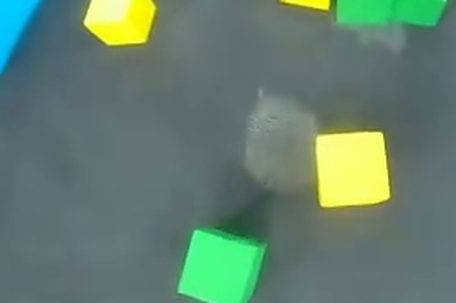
**How wide does the yellow cube at 354,168 measure? Measure in centimetres.**
2.9 centimeters

